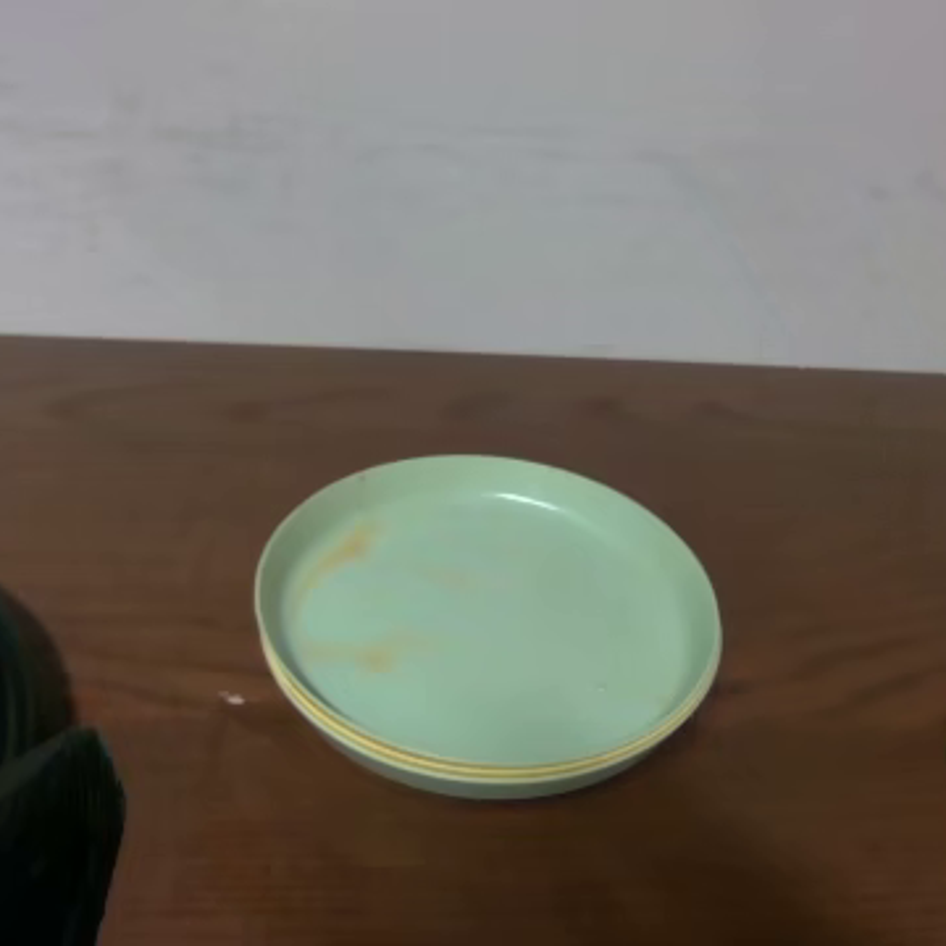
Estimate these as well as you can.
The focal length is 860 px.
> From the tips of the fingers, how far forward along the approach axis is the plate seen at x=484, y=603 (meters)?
0.232
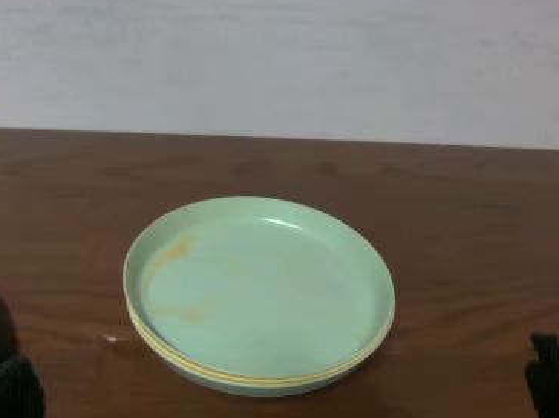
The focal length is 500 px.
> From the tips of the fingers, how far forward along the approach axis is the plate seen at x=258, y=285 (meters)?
0.228
